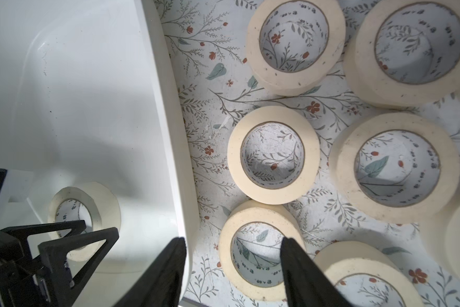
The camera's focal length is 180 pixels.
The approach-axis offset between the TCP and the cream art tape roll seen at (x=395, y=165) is 13.1 centimetres.
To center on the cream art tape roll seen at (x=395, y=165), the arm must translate right.
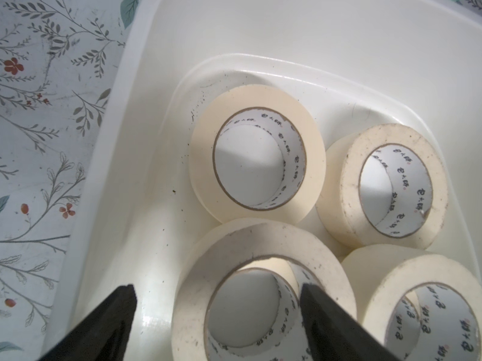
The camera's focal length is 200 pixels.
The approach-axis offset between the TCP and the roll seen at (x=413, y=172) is 12.3 centimetres.
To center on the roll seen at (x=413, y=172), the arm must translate right.
